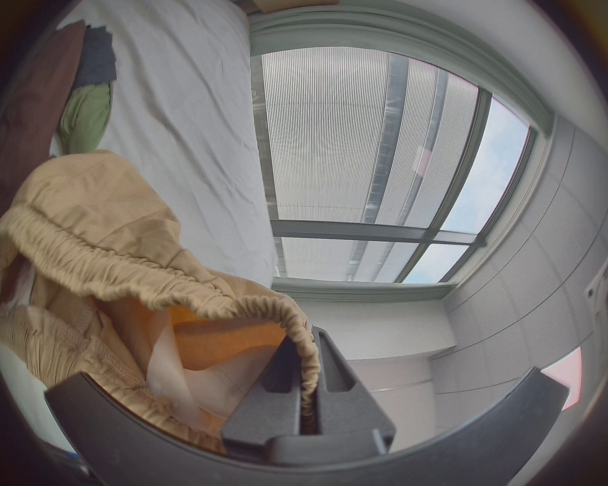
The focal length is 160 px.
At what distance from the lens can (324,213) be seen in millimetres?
1490

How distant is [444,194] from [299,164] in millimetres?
1355

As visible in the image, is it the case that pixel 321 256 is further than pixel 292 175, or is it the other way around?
pixel 321 256

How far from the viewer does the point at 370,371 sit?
77.38 inches

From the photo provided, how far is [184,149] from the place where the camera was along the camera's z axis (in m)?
0.365

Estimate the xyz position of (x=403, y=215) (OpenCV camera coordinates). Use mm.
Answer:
(966, -265, 1430)

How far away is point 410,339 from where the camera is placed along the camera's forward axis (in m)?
1.786

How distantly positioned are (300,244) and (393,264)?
116.5 cm

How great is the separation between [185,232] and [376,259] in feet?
5.892

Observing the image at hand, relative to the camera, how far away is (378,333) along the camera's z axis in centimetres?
189.3

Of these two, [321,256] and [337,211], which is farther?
[321,256]

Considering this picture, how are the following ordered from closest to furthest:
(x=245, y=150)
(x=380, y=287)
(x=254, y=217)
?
(x=245, y=150)
(x=254, y=217)
(x=380, y=287)

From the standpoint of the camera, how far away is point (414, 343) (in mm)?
1741

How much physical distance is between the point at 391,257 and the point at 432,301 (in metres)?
1.373

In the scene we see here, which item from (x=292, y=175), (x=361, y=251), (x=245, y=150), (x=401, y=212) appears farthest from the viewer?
(x=361, y=251)

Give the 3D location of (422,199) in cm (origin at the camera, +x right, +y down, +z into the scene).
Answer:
(108.7, -40.2, 127.8)

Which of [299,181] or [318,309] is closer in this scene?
[299,181]

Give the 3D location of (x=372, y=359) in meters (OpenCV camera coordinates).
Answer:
(0.876, 1.483, 1.713)

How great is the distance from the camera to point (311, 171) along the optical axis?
47.56 inches

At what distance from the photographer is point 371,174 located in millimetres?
1178

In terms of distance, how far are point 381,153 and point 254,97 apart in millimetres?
956

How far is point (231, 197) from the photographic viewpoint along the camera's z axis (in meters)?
0.693

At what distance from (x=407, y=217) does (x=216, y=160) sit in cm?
161.8
